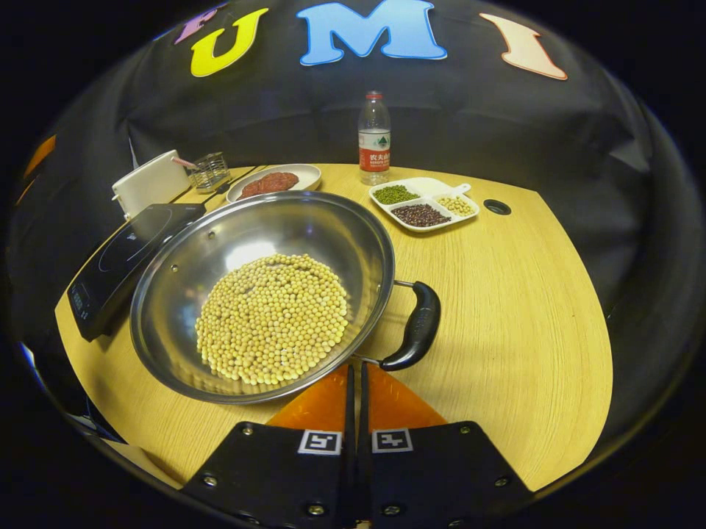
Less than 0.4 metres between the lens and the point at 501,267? yes
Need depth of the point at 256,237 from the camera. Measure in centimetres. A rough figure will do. 29 centimetres
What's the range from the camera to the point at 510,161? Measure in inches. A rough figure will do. 16 inches
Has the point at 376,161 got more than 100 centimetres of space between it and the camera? no
